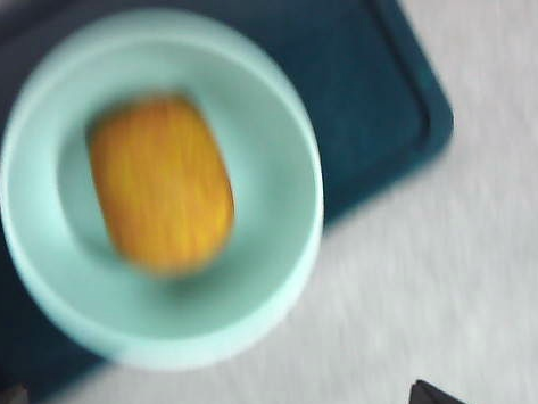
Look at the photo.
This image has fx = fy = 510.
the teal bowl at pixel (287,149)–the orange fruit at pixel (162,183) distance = 55 mm
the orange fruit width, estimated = 55 mm
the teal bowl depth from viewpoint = 217 mm
